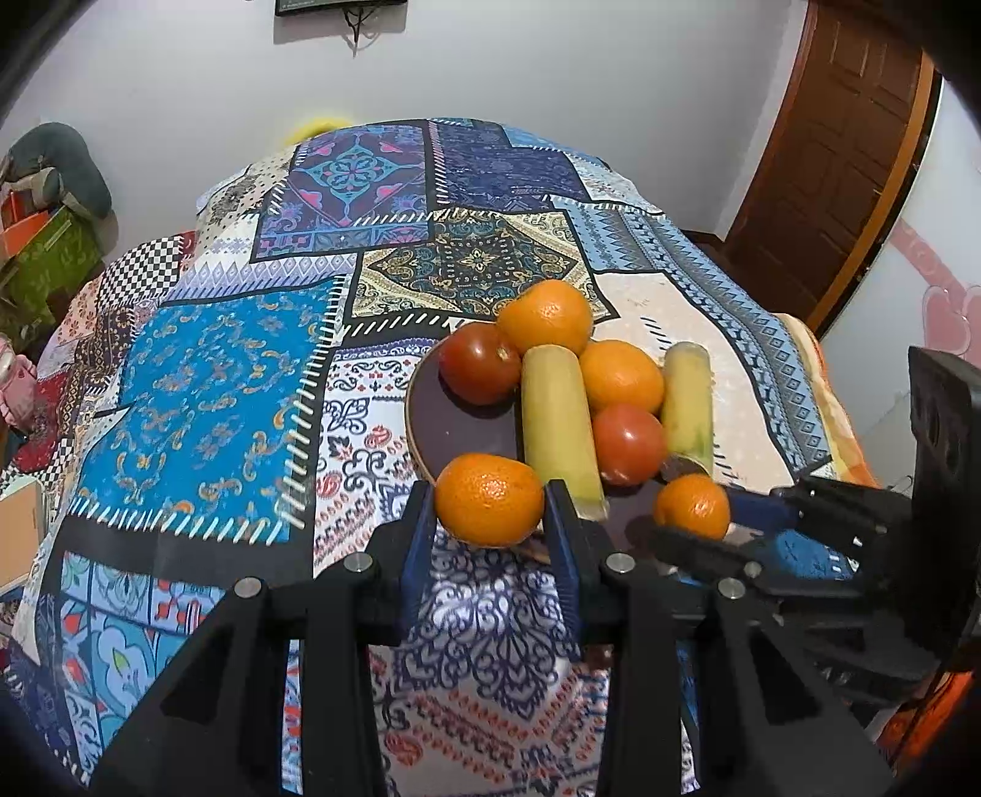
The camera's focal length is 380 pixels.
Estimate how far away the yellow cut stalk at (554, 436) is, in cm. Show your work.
True size: about 3.5 cm
Edges: (523, 442), (591, 429)
Size in pixels = sqrt((591 - 523)^2 + (442 - 429)^2) = 69 px
Distance from the camera = focal length * true size / size in pixels = 380 * 3.5 / 69 = 19.3 cm
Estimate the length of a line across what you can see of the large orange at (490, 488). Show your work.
True size: about 2.8 cm
Edges: (481, 546), (496, 455)
Size in pixels = sqrt((496 - 481)^2 + (546 - 455)^2) = 92 px
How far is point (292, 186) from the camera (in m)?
0.357
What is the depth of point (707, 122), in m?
1.241
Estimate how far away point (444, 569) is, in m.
0.169
